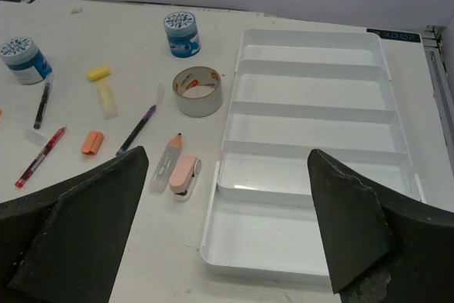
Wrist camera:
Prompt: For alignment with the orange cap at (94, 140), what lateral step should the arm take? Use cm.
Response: About 23.0 cm to the left, I think.

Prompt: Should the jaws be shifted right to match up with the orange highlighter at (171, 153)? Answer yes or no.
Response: no

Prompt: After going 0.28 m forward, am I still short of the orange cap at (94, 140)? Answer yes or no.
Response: no

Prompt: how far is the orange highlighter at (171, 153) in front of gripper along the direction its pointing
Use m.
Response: The orange highlighter at (171, 153): 0.177 m.

